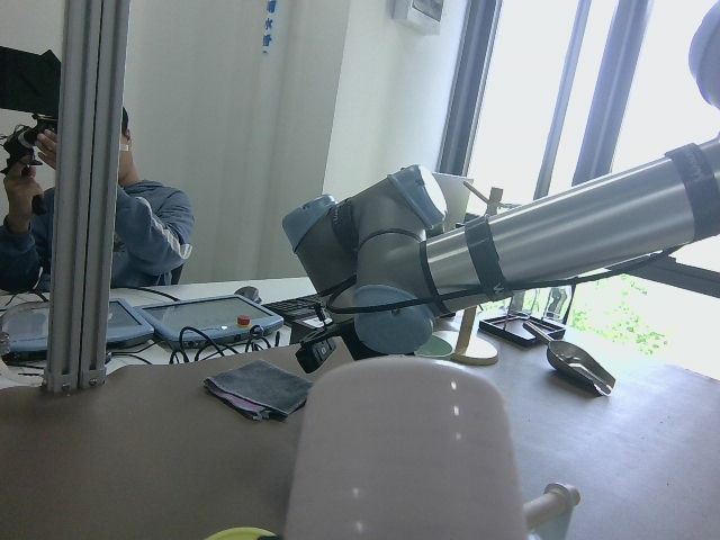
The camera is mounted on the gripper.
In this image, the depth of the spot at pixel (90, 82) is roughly 23.1 in.
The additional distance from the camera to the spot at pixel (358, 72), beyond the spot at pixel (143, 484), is 74.1 in.
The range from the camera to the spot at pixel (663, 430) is 34.2 in.
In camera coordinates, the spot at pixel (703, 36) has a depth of 17.5 in.
